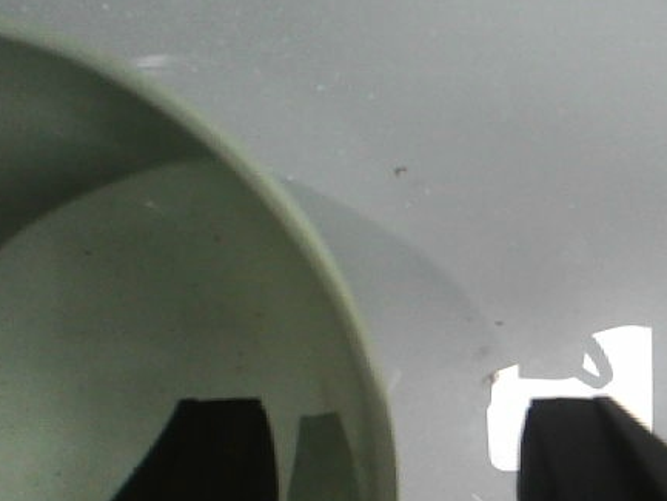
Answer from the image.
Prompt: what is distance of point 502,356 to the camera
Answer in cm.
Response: 16.4 cm

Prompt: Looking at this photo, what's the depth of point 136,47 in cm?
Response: 16.0 cm

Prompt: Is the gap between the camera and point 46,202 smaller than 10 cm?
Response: no

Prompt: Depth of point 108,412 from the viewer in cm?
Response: 17.1 cm

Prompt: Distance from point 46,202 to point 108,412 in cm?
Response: 4.7 cm

